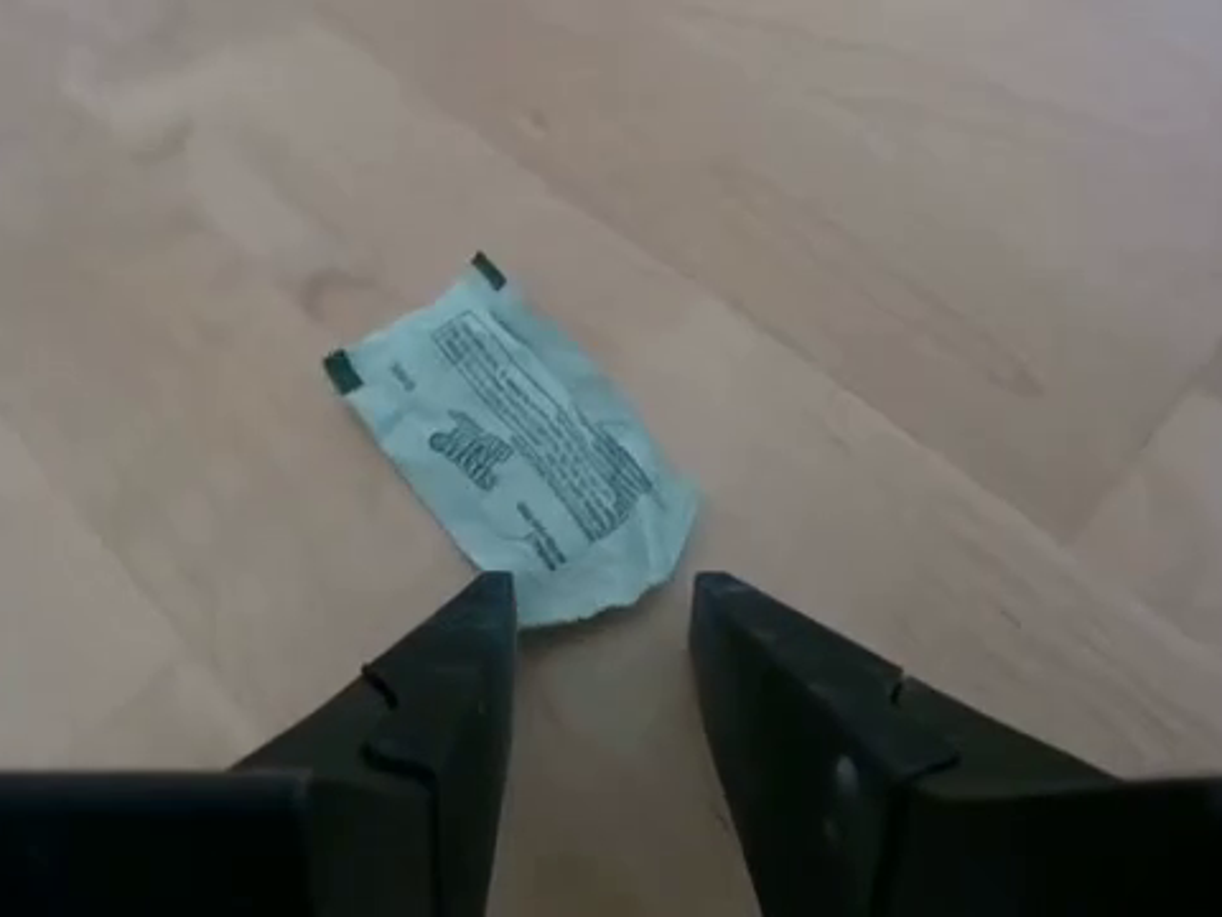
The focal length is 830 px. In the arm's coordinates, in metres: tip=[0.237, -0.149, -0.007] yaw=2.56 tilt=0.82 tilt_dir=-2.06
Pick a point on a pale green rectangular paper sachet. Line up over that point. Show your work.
Pale green rectangular paper sachet: pixel (518, 447)
Where the gripper would land: (601, 610)
Gap right in the picture ~ -0.011 m
Gap up in the picture ~ 0.024 m
Picture right, in the arm's axes = (cos(yaw), sin(yaw)) = (cos(2.56), sin(2.56)) = (-0.836, 0.549)
Picture up, in the arm's axes = (-sin(yaw), cos(yaw)) = (-0.549, -0.836)
Move = gap right * picture right + gap up * picture up = -0.011 * (-0.836, 0.549) + 0.024 * (-0.549, -0.836) = (-0.004, -0.026) m
New position = tip + move = (0.237, -0.149) + (-0.004, -0.026) = (0.233, -0.175) m
Length of the move = sqrt((-0.004)**2 + (-0.026)**2) = 0.026 m
Lined up to begin with (within 0.02 m)? 0.026 >= 0.02, so no
